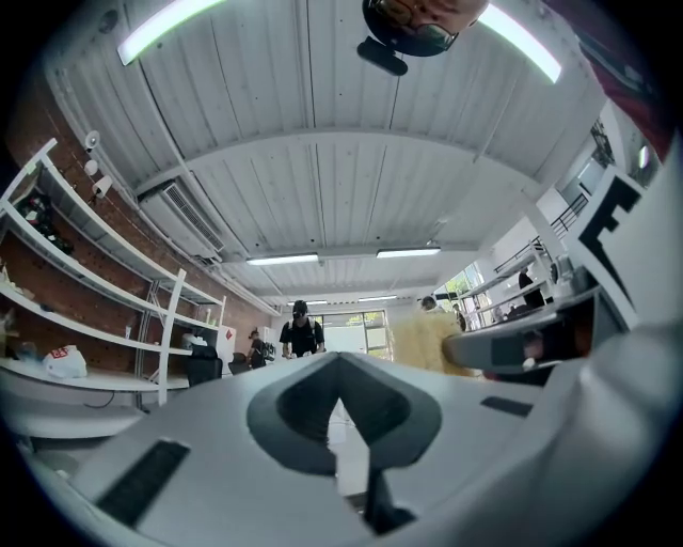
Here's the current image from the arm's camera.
distance from camera to the point at column 439, row 189?
1) 1.03 meters
2) 1.86 meters
2
distance from camera to the point at column 252, row 309?
1) 4.51 meters
2) 21.43 meters
3) 9.84 meters
1
distance from camera to the point at column 333, row 283?
1) 4.44 meters
2) 2.36 meters
1
distance from camera to the point at column 286, row 182?
1) 3.65 meters
2) 17.24 meters
3) 7.94 meters
4) 1.68 meters
4
distance from camera to the point at column 349, row 345?
1) 4.93 meters
2) 2.42 meters
1
distance from camera to the point at column 229, row 182?
1) 3.08 meters
2) 1.53 meters
2
What distance separates the point at column 252, row 309 from the point at column 439, row 189?
1) 5.36 meters
2) 2.74 meters
1
I need the actual distance from the point at column 286, row 182 to the point at column 229, row 182, not the on-screen one.
1) 0.15 meters
2) 0.32 meters
3) 0.70 meters
4) 0.07 meters
3
